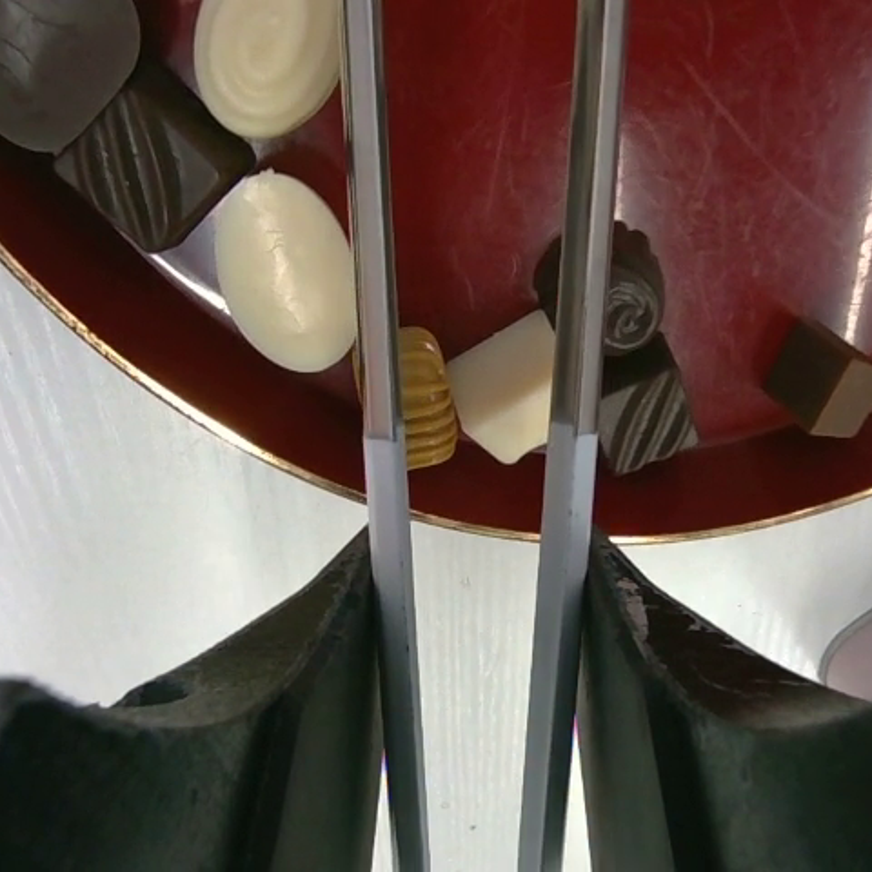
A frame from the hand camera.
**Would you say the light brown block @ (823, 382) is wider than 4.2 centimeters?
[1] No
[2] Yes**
1

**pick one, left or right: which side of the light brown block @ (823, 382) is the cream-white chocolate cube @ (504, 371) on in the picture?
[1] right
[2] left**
2

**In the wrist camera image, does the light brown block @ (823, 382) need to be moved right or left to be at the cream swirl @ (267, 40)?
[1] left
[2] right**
1

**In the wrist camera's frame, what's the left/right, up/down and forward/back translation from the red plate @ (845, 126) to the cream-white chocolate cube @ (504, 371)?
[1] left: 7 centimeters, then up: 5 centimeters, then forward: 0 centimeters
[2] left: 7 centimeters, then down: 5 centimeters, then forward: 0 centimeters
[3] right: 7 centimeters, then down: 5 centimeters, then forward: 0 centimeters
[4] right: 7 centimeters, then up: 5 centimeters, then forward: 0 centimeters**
2

